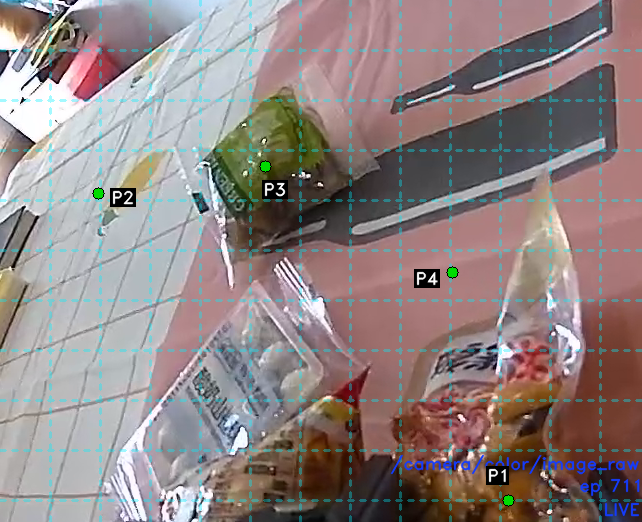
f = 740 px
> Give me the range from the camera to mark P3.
It's about 28.4 centimetres away.
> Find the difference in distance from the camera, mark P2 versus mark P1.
About 39.6 centimetres.
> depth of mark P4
About 22.6 centimetres.
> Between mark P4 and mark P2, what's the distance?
35.4 centimetres
